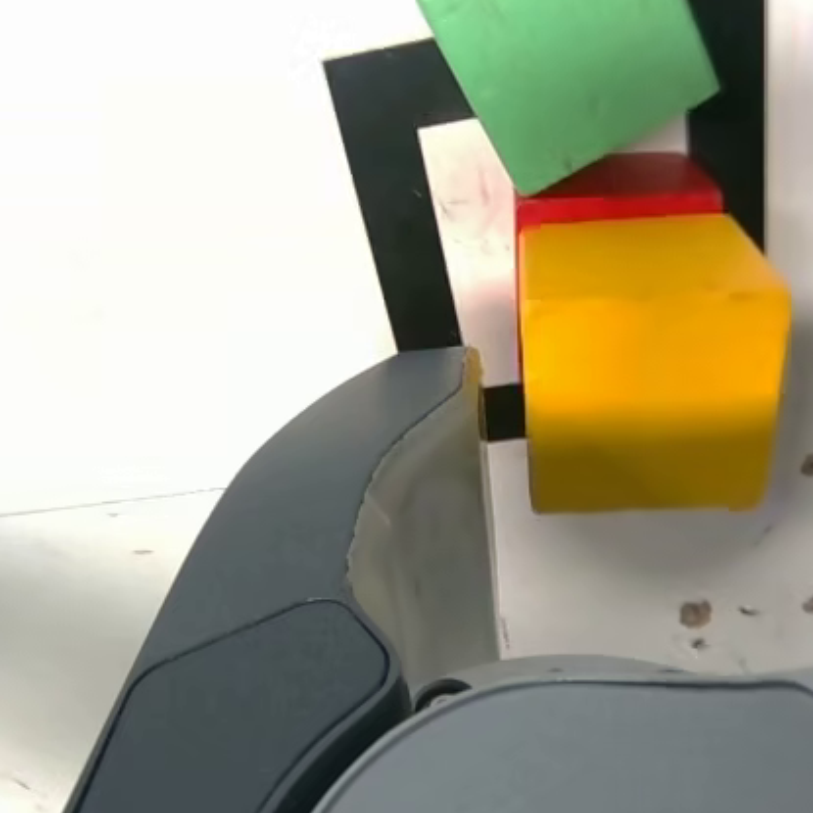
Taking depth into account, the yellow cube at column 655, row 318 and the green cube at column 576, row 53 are 5 centimetres apart.
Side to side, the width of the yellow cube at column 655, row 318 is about 4 centimetres.
